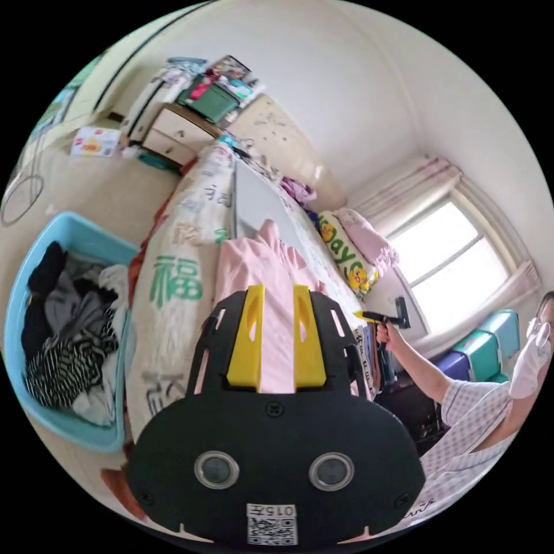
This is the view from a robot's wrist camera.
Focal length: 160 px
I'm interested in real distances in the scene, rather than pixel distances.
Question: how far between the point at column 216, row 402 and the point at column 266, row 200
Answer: 3.1 ft

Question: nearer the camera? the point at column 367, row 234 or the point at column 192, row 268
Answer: the point at column 192, row 268

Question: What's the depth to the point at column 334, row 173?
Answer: 6.3 ft

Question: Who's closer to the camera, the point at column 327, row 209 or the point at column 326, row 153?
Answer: the point at column 326, row 153

